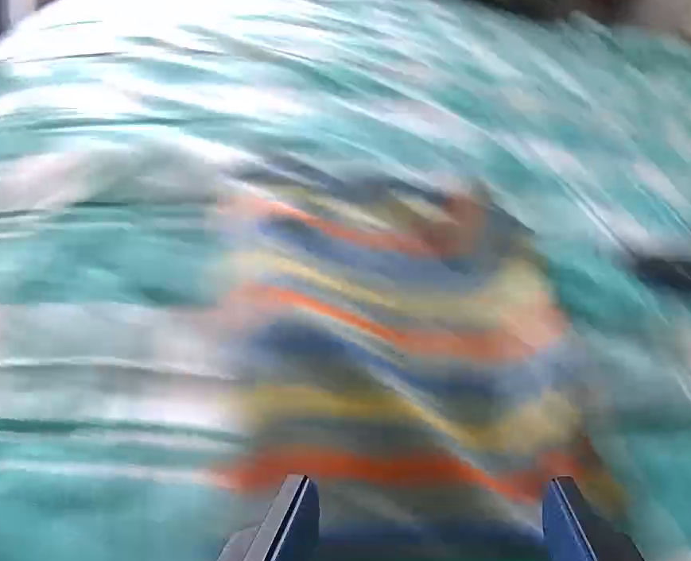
I'd like the distance from the camera to the small striped garment at pixel (401, 357). Give it in centimetres. Use a full sentence. -> The small striped garment at pixel (401, 357) appears at a camera distance of 24.2 cm.
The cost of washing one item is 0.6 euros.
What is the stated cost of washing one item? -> The stated cost of washing one item is 0.6 euros.
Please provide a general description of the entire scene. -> A multicoloured striped fabric item, apparently a garment, lies on a rumpled green and white cloth surface. Two gripper fingers extend into view from the bottom edge, and dark, indistinct shapes appear at the upper and right edges. The scene is heavily blurred.
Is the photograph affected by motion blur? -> Yes, the photograph is visibly affected by motion blur.
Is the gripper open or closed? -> The gripper is open.
More than 20 cm between the camera and point (429, 255)? Yes or no? -> yes
